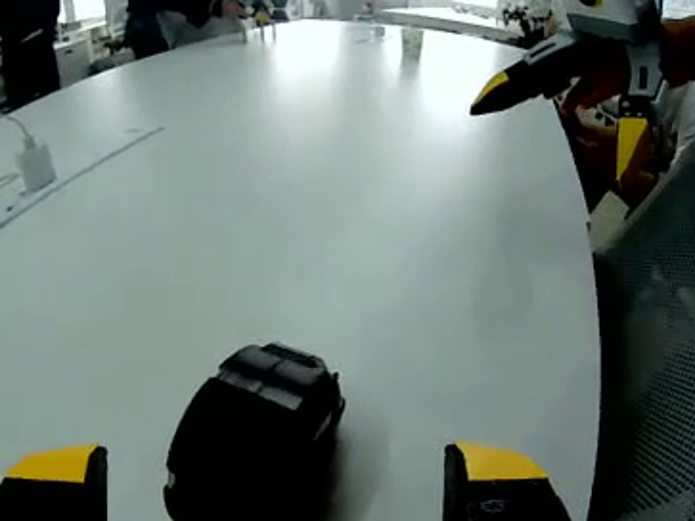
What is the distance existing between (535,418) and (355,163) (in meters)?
0.334

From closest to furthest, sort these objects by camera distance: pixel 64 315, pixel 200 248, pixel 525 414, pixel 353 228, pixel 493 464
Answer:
pixel 493 464 < pixel 525 414 < pixel 64 315 < pixel 200 248 < pixel 353 228

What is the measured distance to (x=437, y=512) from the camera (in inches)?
6.77

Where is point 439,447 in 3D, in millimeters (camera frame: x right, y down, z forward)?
(53, 101, 201)

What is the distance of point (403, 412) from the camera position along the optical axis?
218 mm

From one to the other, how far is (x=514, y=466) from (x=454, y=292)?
0.209 metres

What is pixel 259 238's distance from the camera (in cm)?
33.4

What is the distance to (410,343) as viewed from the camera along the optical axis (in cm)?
25.7

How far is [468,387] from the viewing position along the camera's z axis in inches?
9.15

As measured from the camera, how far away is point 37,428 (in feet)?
0.572

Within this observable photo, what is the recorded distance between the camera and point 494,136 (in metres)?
0.567

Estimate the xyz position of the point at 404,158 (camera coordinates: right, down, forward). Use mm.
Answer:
(72, -124, 478)

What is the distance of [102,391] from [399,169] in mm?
370

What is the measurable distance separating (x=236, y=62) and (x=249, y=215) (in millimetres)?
760

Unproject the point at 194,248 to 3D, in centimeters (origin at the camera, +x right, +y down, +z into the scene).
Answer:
(-12.7, -1.1, 31.8)

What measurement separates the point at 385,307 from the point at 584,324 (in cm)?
16.3

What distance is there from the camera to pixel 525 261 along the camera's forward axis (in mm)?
332

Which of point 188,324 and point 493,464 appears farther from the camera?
point 188,324

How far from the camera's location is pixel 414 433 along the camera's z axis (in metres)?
0.207

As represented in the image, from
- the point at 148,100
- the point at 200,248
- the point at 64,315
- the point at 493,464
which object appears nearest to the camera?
the point at 493,464

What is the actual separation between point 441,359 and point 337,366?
6.7cm

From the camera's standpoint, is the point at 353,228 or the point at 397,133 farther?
the point at 397,133

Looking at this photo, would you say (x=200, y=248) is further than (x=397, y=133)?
No
